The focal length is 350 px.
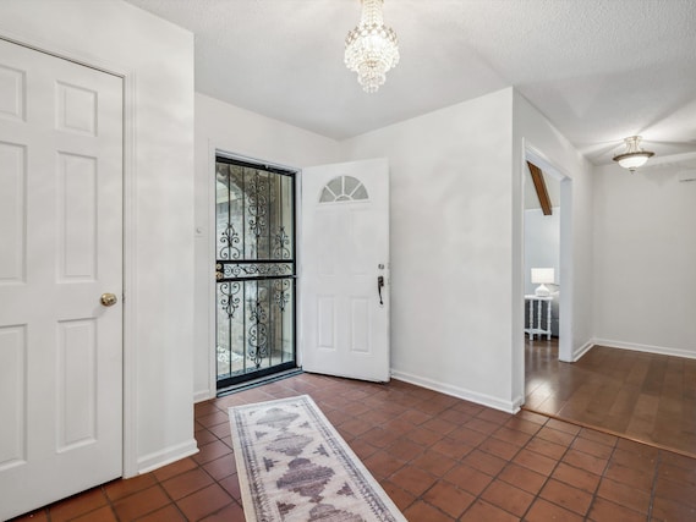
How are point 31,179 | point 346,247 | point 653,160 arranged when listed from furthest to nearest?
1. point 653,160
2. point 346,247
3. point 31,179

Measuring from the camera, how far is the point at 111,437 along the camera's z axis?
1.90m

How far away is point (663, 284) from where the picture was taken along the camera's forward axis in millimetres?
4312

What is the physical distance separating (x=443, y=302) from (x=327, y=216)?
142 centimetres

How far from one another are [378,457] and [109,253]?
1892mm

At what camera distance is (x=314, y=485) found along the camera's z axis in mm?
1830

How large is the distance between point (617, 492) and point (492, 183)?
2130 millimetres

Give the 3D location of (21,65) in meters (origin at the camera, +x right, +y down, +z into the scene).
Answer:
(-1.48, -0.89, 1.67)

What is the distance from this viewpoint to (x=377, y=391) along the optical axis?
3.14 m

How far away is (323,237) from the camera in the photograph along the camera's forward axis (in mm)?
3591

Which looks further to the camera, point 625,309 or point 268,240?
point 625,309

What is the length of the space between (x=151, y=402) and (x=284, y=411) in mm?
1010

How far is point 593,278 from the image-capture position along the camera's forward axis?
4768mm

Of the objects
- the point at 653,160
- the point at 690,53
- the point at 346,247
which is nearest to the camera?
the point at 690,53

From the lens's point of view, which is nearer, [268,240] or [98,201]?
[98,201]

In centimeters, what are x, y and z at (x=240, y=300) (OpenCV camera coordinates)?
(-103, 38, 342)

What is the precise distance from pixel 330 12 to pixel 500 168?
169 centimetres

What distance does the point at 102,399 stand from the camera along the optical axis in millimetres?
1875

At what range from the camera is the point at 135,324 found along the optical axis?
1963 millimetres

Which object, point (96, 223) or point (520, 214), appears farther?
point (520, 214)

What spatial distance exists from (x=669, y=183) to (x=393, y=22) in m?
4.48

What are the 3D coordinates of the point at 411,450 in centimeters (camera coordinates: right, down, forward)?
(40, 118, 216)

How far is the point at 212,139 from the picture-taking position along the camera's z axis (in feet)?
9.98
